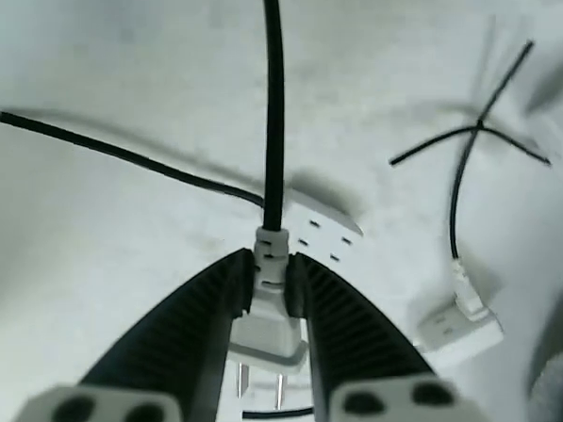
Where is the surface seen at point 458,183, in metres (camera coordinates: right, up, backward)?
(0.110, 0.017, -0.266)

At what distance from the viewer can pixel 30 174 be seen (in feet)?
0.715

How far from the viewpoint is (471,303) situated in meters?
0.297

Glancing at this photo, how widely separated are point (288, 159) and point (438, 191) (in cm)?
10.1

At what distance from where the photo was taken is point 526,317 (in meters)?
0.327

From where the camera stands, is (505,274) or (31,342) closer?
(31,342)

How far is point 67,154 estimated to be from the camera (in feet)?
0.716

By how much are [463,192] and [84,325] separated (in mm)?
248

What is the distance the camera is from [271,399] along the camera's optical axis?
311 millimetres

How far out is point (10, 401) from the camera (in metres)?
0.264

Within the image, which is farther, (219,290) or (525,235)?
(525,235)

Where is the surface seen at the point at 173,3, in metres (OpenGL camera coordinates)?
(-0.052, 0.099, -0.203)

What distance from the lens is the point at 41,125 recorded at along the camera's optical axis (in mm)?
208

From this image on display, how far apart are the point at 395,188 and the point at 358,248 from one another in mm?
44

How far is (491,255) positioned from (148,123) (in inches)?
9.47

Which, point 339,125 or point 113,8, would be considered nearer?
point 113,8

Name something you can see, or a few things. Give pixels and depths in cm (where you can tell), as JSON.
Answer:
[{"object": "outlet socket", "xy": [325, 228], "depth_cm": 24.5}, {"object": "white plug", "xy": [266, 331]}]

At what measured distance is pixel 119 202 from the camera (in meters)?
0.234
